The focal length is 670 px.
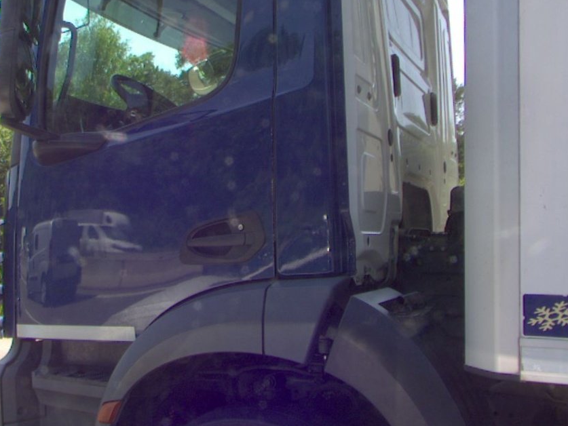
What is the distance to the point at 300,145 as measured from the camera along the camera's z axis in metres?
2.07

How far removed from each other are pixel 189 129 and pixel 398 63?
2.28 ft

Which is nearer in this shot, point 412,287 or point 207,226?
point 207,226

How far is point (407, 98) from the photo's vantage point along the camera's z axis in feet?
7.20

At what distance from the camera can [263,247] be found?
6.83ft

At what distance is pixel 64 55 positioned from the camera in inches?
80.9

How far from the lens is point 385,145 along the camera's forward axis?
200 cm

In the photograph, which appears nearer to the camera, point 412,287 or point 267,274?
point 267,274

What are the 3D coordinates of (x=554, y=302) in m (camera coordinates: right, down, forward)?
(0.60, 0.20, 1.60)

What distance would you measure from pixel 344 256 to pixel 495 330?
2.74 feet

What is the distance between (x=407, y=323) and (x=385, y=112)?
2.69 ft

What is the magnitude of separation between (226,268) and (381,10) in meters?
0.86

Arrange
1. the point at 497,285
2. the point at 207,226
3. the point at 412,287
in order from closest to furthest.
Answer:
the point at 207,226 → the point at 412,287 → the point at 497,285

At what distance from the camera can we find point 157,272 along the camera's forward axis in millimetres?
2224

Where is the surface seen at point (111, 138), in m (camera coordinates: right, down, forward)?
(-0.62, -0.26, 2.35)

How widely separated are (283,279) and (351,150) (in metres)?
0.42

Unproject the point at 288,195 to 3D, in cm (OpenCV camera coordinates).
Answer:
(1, -5, 207)

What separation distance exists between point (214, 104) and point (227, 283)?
65cm

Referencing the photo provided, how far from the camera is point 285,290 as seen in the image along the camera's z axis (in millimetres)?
2092

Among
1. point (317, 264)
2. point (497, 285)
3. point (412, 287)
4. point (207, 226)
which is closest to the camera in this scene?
point (317, 264)

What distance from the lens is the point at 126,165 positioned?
2.31 m

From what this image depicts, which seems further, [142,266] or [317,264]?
[142,266]

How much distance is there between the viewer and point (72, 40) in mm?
2318
